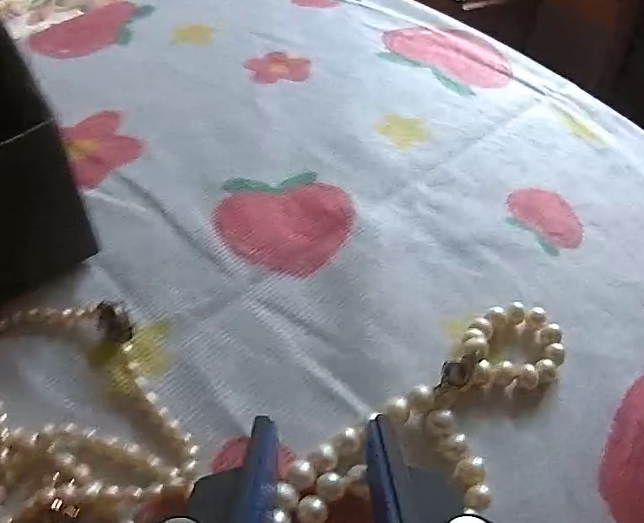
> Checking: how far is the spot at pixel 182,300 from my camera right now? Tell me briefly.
Around 15.8cm.
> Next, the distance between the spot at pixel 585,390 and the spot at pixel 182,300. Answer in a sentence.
It comes to 13.1cm.
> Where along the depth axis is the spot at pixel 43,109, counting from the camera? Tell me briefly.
Somewhere near 12.8cm.
